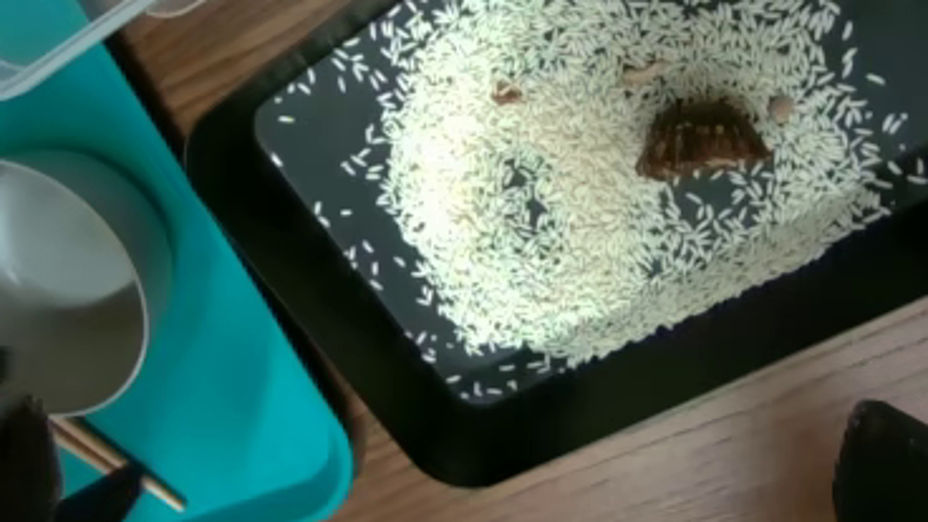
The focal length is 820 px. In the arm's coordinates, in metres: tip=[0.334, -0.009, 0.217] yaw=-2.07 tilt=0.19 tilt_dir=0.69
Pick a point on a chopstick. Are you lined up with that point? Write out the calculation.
Chopstick: pixel (81, 445)
Going straight down, the gripper lands at: (554, 30)
Error right in the image ≈ -0.227 m
Error up in the image ≈ -0.224 m
Image right, in the arm's axes = (cos(yaw), sin(yaw)) = (cos(-2.07), sin(-2.07)) = (-0.479, -0.878)
Image up, in the arm's axes = (-sin(yaw), cos(yaw)) = (0.878, -0.479)
Move = error right × image right + error up × image up = -0.227 × (-0.479, -0.878) + (-0.224) × (0.878, -0.479) = (-0.088, 0.307) m
Target = tip + move = (0.334, -0.009) + (-0.088, 0.307) = (0.246, 0.298) m
Length of the move = √((-0.088)² + 0.307²) = 0.319 m
Lined up (within 0.02 m)? 0.319 ≥ 0.02, so no
